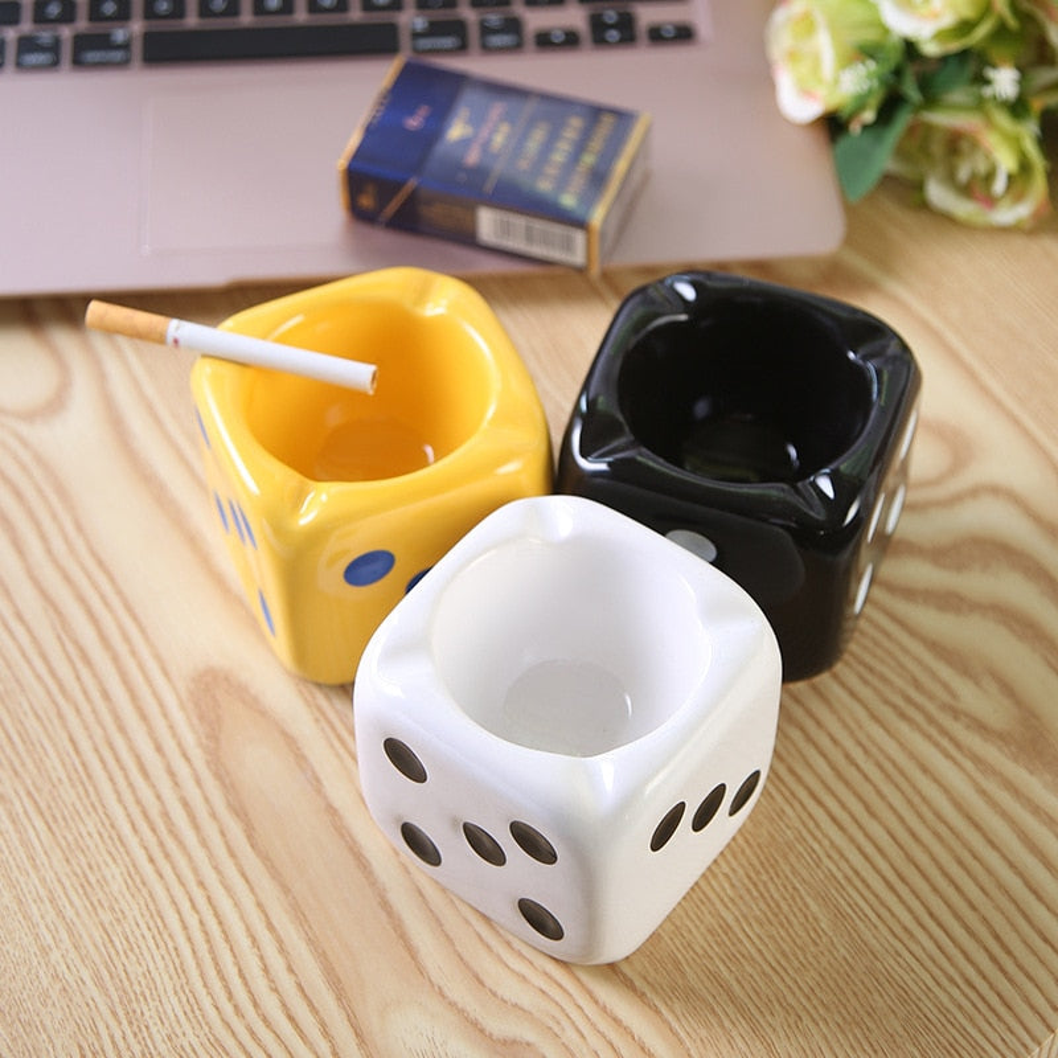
[request] Would you say the yellow dice ashtray near (x=363, y=455) is wider than 0.2m?
[reply] no
[request] Check the length of the keyboard key near (x=270, y=41). Use metres.
[reply] 0.078m
[request] Which is nearer in depth, the keyboard key near (x=270, y=41) or the white dice ashtray near (x=568, y=722)?
[reply] the white dice ashtray
[request] Would you mind estimating how wide the black dice ashtray near (x=754, y=443) is (metres)?
[reply] 0.076m
[request] Would you mind estimating how wide the cigarette pack is (metres)?
[reply] 0.045m
[request] Whats the length of the cigarette pack
Use metres.
[reply] 0.082m
